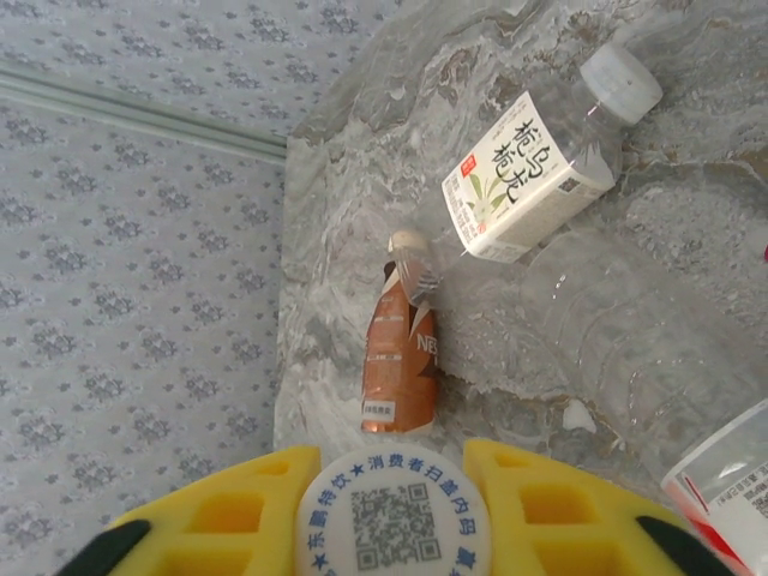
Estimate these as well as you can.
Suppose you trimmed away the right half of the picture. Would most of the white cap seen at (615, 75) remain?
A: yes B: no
B: no
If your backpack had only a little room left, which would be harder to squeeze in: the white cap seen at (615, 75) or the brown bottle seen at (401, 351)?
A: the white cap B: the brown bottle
B: the brown bottle
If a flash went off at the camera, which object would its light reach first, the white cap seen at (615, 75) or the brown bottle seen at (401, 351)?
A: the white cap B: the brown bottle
A: the white cap
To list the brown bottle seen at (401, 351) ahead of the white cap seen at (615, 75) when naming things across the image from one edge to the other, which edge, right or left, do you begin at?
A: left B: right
A: left
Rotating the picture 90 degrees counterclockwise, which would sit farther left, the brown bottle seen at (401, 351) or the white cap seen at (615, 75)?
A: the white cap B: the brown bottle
A: the white cap
